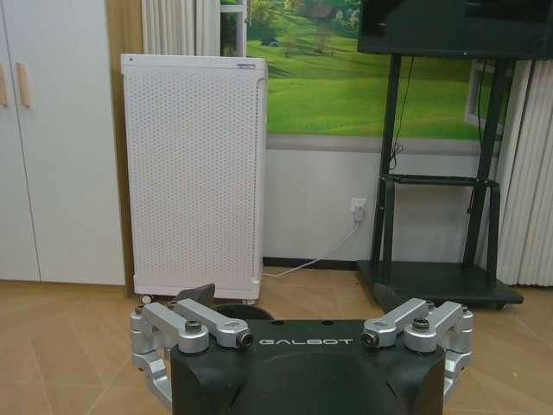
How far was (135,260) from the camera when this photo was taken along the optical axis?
1491 millimetres

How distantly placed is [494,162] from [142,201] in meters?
1.805

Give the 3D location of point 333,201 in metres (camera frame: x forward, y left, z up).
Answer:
(1.930, -0.311, 0.058)

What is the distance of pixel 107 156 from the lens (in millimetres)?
1410

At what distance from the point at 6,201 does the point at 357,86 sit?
1.740 m

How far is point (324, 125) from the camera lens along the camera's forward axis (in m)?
1.833

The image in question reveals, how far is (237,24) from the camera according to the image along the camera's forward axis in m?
1.733

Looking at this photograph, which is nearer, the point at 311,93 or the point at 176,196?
the point at 176,196

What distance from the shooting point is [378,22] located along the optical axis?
1464mm

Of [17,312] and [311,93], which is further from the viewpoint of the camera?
[311,93]

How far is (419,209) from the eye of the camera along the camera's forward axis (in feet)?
6.288

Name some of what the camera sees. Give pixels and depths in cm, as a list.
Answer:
- appliance (194, 173): 139.3 cm

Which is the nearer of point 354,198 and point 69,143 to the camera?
point 69,143

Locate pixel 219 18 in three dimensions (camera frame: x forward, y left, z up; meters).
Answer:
(1.659, 0.291, 0.952)

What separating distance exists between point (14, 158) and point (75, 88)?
0.410 m

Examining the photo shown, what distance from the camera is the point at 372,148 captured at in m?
1.849

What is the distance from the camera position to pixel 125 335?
50.12 inches

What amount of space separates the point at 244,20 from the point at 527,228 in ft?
5.991
